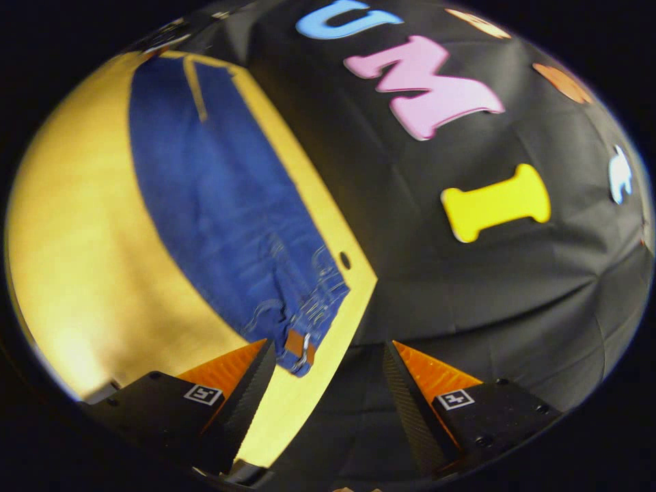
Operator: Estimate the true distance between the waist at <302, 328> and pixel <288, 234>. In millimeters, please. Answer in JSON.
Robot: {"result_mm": 193}
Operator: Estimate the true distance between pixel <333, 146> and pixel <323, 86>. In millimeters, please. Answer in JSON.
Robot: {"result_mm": 223}
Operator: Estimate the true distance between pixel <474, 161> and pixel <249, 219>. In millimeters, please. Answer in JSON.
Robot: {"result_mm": 529}
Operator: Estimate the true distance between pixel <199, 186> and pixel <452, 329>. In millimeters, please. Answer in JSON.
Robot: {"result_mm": 780}
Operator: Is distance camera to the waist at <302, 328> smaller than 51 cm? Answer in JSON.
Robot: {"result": true}
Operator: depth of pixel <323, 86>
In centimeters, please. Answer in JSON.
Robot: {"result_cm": 47.0}
